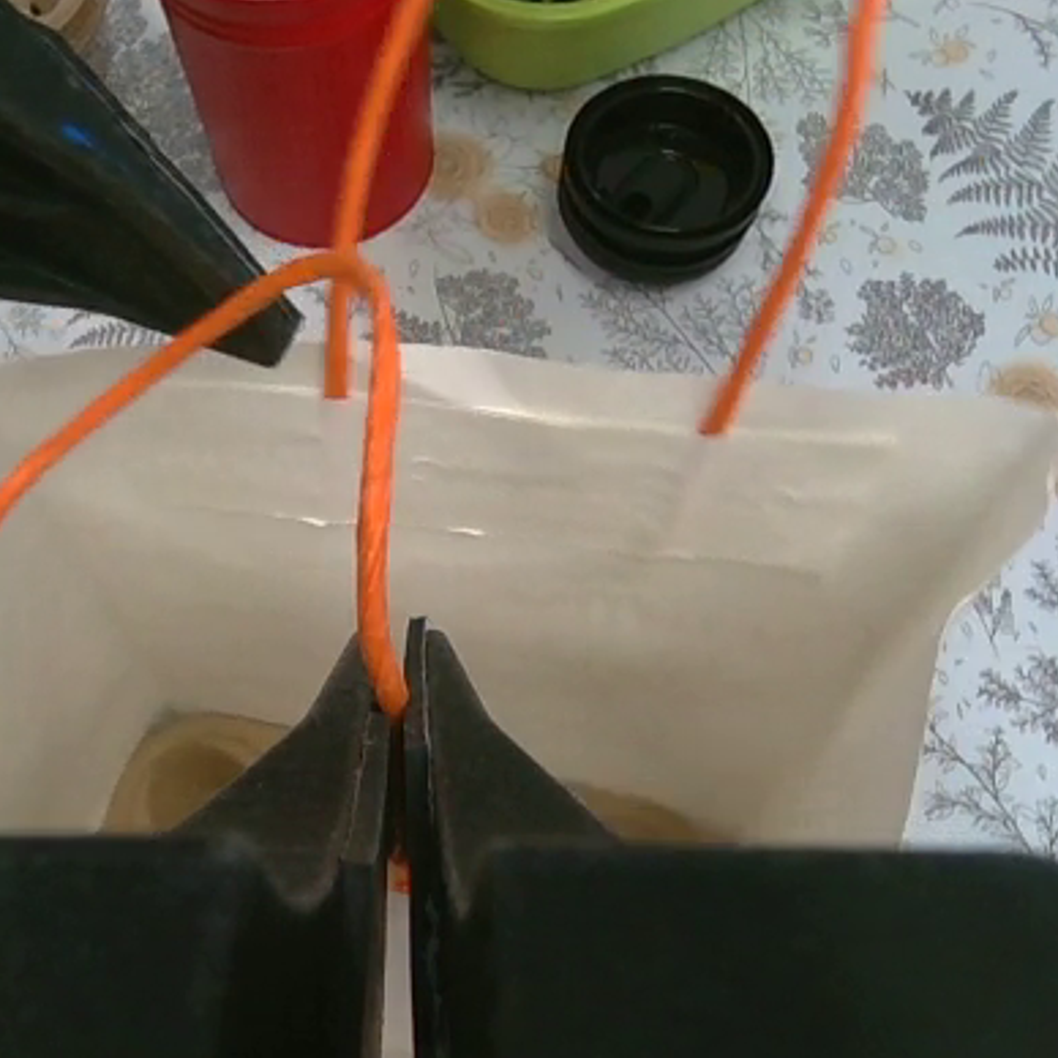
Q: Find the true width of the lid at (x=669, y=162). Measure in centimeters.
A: 8.9 centimeters
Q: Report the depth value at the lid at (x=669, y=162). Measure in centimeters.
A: 48.3 centimeters
